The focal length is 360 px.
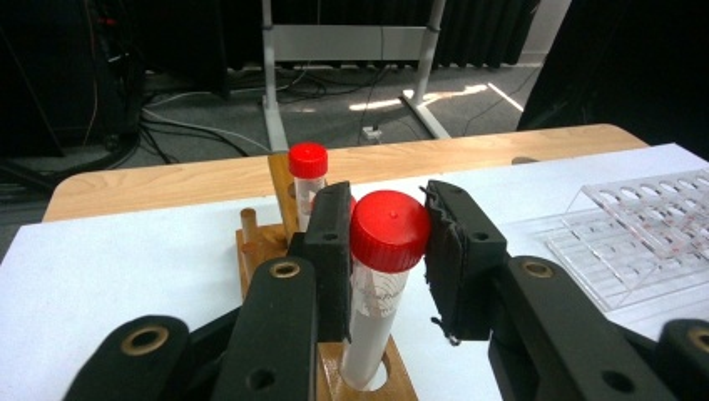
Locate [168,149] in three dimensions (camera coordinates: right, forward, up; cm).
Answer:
(-73.9, 143.5, 20.6)

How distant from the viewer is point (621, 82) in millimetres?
1276

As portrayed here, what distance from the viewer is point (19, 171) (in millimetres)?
1036

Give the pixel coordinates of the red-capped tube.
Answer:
(380, 283)

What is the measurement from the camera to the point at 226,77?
1476 mm

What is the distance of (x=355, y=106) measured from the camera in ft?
6.01

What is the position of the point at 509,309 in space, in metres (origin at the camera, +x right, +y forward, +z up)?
(0.029, 0.068, -0.020)

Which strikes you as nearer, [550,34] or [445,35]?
[445,35]

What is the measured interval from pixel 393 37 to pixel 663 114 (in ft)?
3.48

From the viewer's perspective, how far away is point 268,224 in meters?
0.31

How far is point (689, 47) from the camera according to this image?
103.2cm

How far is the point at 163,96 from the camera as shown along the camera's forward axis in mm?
1740

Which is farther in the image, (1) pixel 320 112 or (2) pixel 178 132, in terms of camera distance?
(1) pixel 320 112

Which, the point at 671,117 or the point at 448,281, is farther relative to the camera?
the point at 671,117

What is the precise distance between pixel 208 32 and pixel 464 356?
1495 millimetres

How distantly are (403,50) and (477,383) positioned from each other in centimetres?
171.3

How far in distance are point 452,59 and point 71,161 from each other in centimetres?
206.9

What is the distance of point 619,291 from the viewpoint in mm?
312
